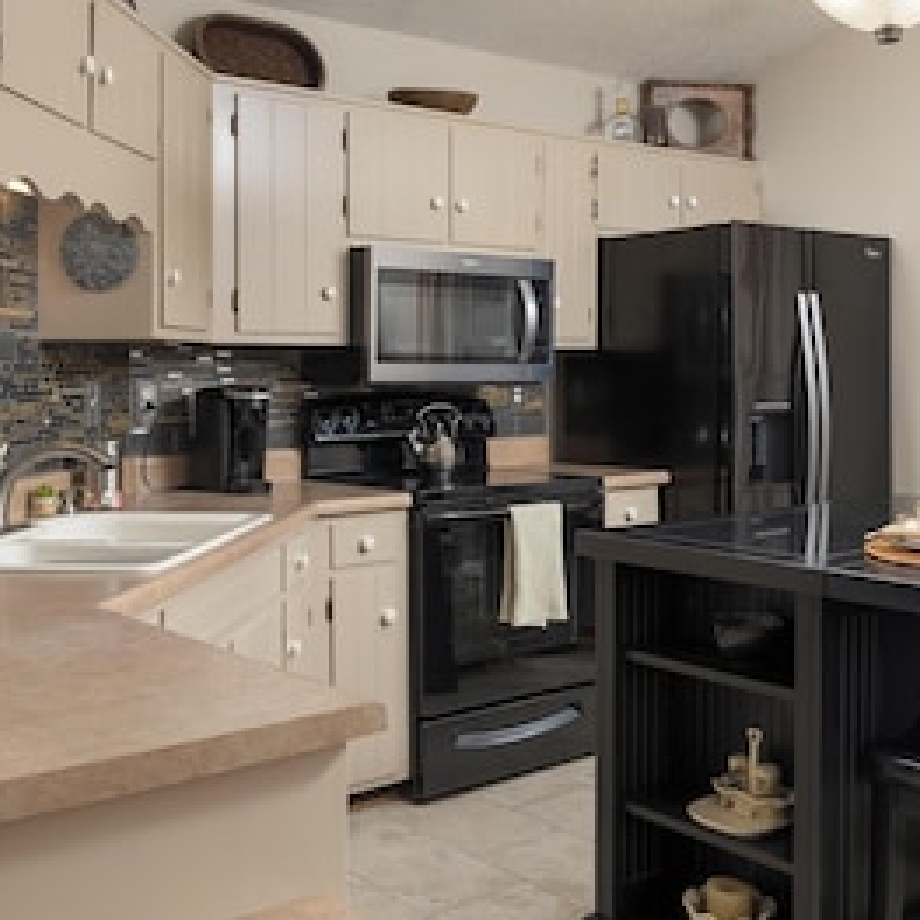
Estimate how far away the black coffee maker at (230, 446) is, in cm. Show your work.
Opposite edges: (230, 385), (230, 492)
True size: about 31.7 cm
Size in the image = 492 - 385 = 107 px
Focal length: about 1210 px
Depth = focal length * true size / size in the image = 1210 * 31.7 / 107 = 358.5 cm
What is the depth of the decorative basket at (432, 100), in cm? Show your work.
Opposite edges: (386, 93), (477, 106)
True size: about 30.9 cm
Size in the image = sqrt((477 - 386)^2 + (106 - 93)^2) = 92 px
Depth = focal length * true size / size in the image = 1210 * 30.9 / 92 = 406.4 cm
